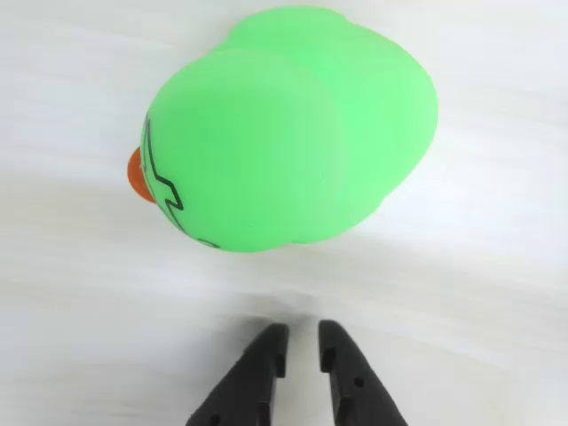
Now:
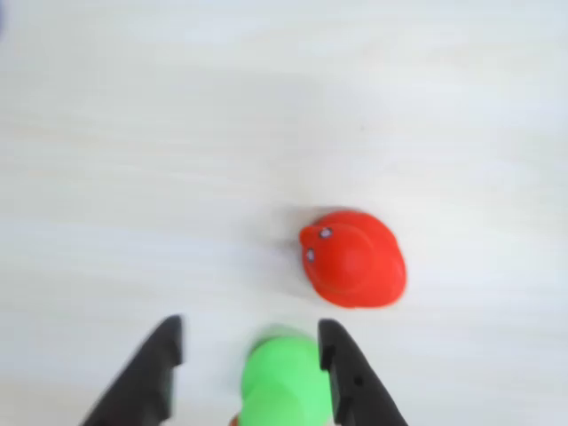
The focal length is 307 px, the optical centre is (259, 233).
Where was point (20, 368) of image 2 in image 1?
out of view
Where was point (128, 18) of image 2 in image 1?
out of view
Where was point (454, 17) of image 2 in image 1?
out of view
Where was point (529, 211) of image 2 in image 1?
out of view
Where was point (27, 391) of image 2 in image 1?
out of view
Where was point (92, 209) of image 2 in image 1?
out of view
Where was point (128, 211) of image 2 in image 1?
out of view
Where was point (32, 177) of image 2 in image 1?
out of view
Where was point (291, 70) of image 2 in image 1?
out of view
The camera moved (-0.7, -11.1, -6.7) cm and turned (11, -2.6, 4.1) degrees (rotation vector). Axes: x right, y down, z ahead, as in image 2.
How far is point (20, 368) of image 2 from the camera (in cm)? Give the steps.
Match in image 1: out of view, so can't triangulate
Estimated depth ~ 19.5 cm
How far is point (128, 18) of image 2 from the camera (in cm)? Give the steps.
Match in image 1: out of view, so can't triangulate
Estimated depth ~ 18.9 cm
